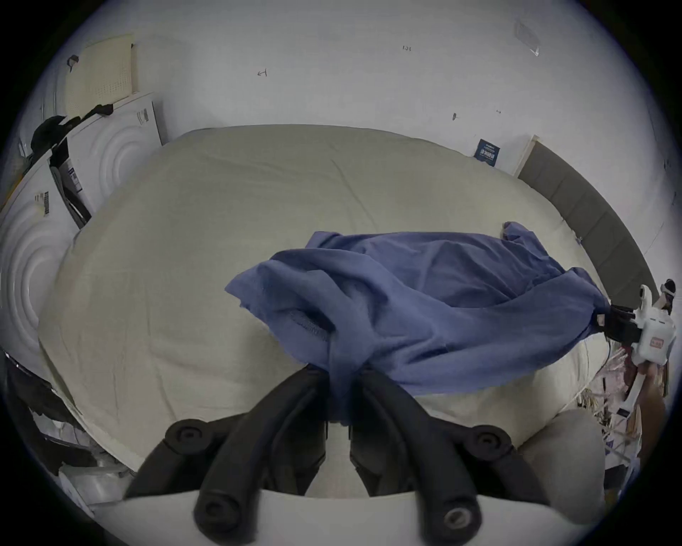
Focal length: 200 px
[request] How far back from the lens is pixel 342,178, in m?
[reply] Looks like 0.400 m.
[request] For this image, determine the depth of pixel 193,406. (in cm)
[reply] I'd say 14.2 cm.
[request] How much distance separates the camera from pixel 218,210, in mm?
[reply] Looks like 302 mm.
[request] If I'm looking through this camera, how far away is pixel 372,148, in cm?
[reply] Somewhere near 57.1 cm.
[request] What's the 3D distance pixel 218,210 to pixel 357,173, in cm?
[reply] I get 30.6 cm.
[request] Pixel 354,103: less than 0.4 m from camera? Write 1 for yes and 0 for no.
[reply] 0
